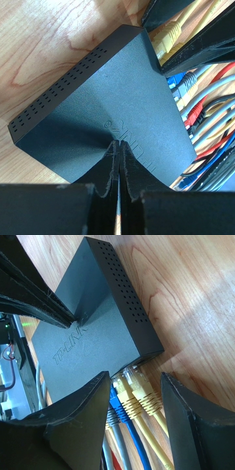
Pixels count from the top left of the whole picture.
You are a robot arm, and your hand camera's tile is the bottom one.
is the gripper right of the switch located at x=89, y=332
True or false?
true

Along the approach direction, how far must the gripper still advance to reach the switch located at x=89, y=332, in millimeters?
It's 38 mm.

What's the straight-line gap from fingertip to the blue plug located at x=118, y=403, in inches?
About 1.3 in.

